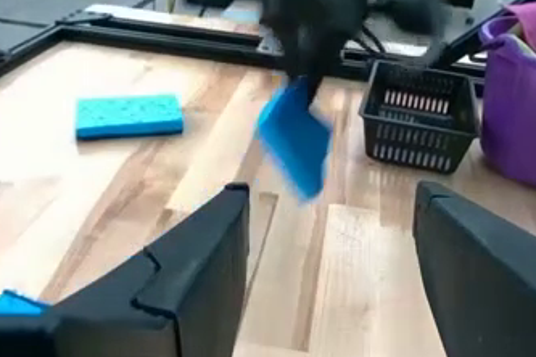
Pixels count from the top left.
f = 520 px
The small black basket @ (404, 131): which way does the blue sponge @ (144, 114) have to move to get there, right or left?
right
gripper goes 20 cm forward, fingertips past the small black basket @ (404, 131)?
no
